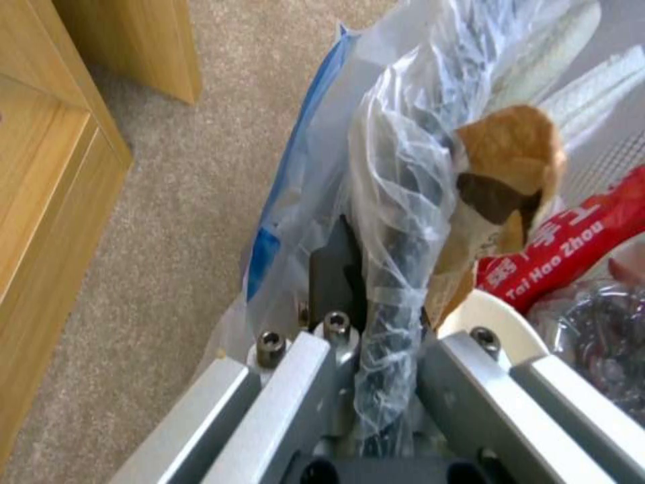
true distance the surface at x=74, y=187 to the surface at x=173, y=163 = 4.6 inches
the surface at x=153, y=378 depth value = 13.7 inches
farther item, the surface at x=80, y=445 vs the surface at x=173, y=163 = the surface at x=173, y=163
closest between the surface at x=74, y=187 and the surface at x=144, y=171 = the surface at x=74, y=187
distant one of the surface at x=148, y=112, the surface at x=68, y=343 = the surface at x=148, y=112
